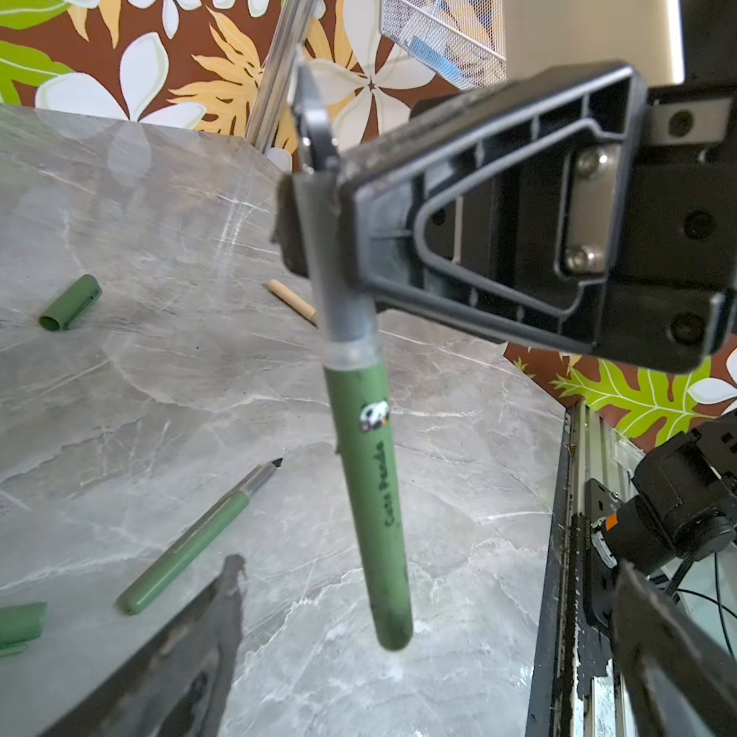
- Sliding the green cap at (70, 304) straight sideways out of the frame, which way is the longer trip, right or left?
Options: right | left
- right
- If you faced the camera, which of your ears, right or left, would be nearer to the green cap at (70, 304)?
Options: left | right
- right
